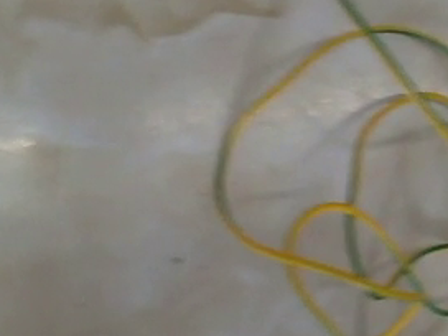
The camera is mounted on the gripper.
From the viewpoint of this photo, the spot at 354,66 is 169 mm away.
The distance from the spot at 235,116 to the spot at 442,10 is 64 mm.
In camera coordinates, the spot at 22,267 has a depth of 156 mm.
